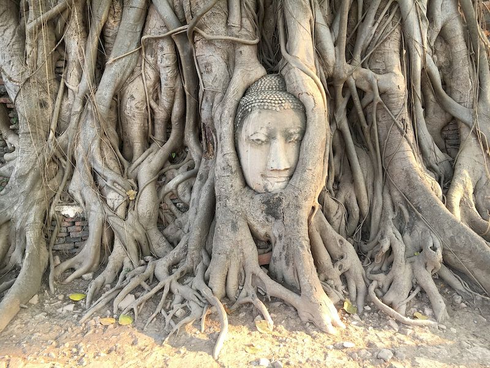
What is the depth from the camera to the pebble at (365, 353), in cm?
186.0
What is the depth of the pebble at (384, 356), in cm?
183.6
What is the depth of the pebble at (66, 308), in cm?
242.6
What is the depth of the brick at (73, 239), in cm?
310.7
